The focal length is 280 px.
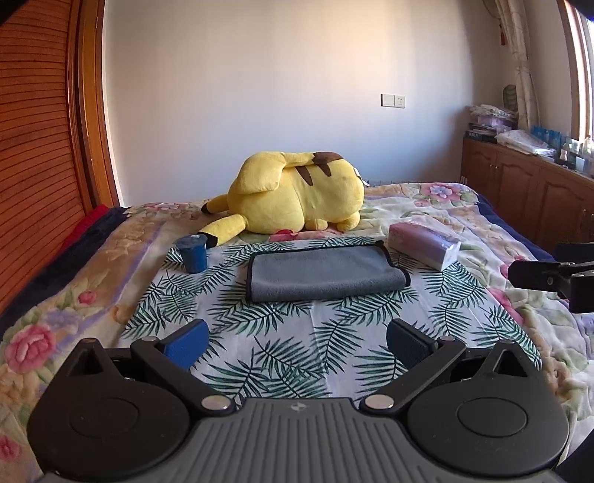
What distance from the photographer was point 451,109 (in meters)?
1.473

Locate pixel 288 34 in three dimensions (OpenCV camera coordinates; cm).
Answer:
(-6.6, -130.8, 123.1)

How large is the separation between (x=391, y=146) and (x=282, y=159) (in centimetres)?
120.6

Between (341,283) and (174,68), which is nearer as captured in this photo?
(341,283)

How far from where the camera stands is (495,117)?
1.238 metres

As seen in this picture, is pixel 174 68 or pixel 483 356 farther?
pixel 174 68

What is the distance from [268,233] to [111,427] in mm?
681

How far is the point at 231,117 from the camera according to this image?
146.6cm

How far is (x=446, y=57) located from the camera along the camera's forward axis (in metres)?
1.288

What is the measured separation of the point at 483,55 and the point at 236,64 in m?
1.729

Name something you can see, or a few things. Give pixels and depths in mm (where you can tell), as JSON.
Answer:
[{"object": "yellow plush toy", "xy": [297, 197], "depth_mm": 713}, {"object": "pink tissue pack", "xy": [423, 247], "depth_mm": 534}, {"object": "wooden wardrobe", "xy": [33, 148]}, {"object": "small blue cup", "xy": [192, 252], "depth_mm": 511}, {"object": "leaf-print bed sheet", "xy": [297, 334], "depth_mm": 384}, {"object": "grey towel", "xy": [323, 273], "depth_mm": 506}]

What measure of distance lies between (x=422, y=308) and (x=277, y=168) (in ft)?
1.579

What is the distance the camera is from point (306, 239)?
69.4 cm

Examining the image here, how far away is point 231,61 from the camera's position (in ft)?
4.229

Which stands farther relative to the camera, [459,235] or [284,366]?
[459,235]

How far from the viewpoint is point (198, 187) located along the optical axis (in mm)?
1663

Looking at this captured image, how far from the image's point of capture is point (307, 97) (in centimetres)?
144.0

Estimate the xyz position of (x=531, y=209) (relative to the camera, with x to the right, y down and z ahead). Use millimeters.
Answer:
(1218, -251, 1052)
